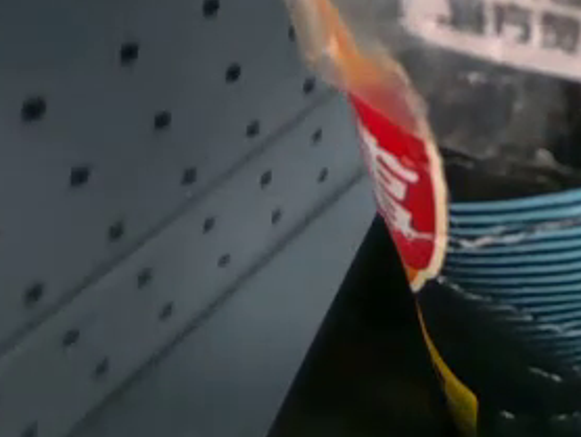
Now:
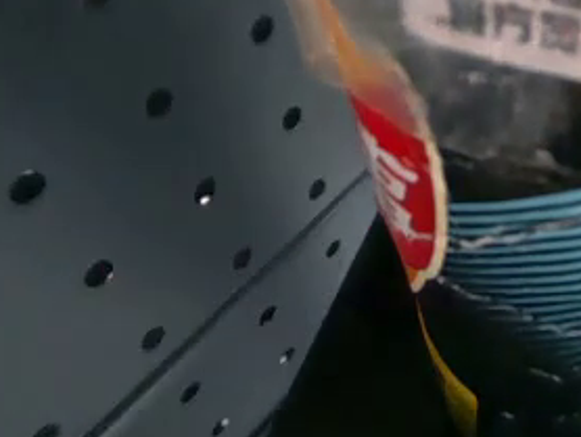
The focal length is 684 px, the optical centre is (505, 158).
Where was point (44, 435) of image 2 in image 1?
[118, 228]
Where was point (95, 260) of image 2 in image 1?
[162, 109]
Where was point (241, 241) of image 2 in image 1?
[253, 116]
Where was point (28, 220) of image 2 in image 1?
[129, 74]
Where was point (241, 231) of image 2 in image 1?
[254, 108]
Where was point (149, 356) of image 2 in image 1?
[185, 188]
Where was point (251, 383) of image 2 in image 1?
[249, 230]
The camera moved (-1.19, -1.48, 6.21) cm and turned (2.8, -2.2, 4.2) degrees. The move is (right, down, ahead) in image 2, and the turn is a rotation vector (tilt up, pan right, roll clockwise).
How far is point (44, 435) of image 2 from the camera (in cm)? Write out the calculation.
Same point in image 1: (118, 228)
Lens distortion: too large to triangulate
Depth ≈ 12.0 cm
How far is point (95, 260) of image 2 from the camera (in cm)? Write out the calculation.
Same point in image 1: (162, 109)
Lens distortion: small
Without the rotation = (162, 109) rotated by (-2.8, 2.2, -4.2) degrees = (193, 167)
Parallax in x = 193 - 95 = 98 px
Pixels from centre = 193 - 505 = -312 px
Depth = (focal length × move right - pixels from centre × move ahead) / parallax = (684 × (-1.19) - (-312) × 6.21) / 98 = (-813.96 - (-1937.52)) / 98 = 1123.56 / 98 = 11.5 cm
